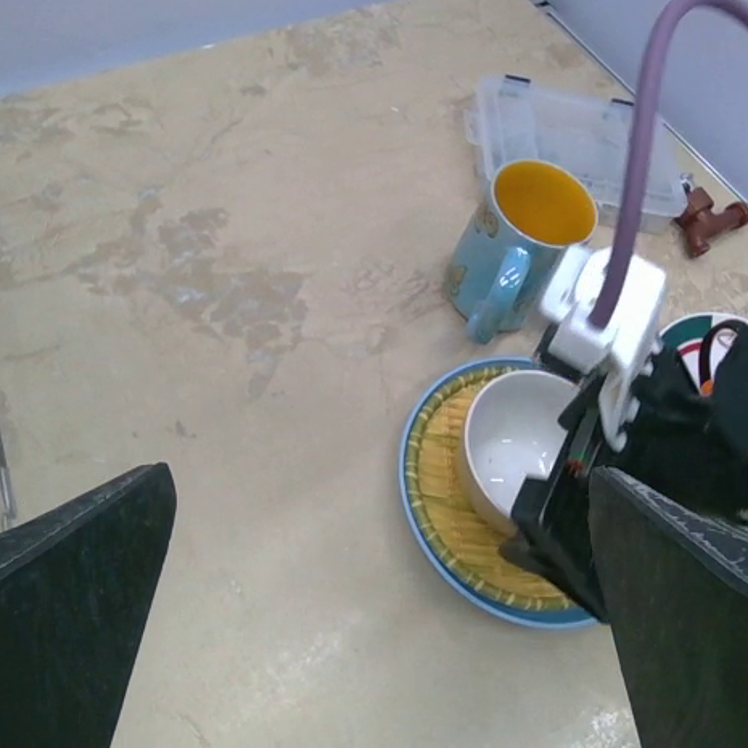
1. In the wrist camera image, which vertical direction is the cup from the yellow woven plate at [462, 539]? Reply with down or up.
Up
2. if the gripper shifts left, is it moving away from the yellow woven plate at [462, 539]? Write 1 for yes and 0 for no.
1
3. Name the horizontal direction in the image that the cup should be moved to align with the gripper.
Left
